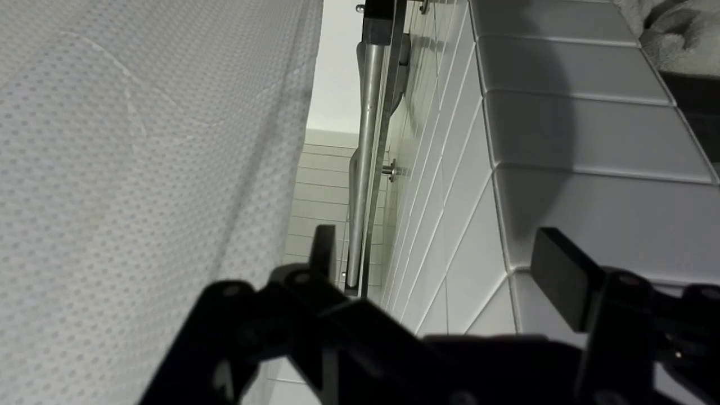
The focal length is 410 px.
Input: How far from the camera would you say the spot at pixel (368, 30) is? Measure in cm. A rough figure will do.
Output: roughly 53 centimetres
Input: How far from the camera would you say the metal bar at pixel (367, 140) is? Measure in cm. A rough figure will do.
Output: roughly 68 centimetres
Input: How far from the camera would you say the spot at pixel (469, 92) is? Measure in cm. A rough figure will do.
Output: roughly 36 centimetres
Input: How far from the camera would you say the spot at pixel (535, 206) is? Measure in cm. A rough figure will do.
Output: roughly 24 centimetres
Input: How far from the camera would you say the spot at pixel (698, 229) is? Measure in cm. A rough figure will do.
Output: roughly 23 centimetres
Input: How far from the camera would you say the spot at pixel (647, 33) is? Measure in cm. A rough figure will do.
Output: roughly 44 centimetres
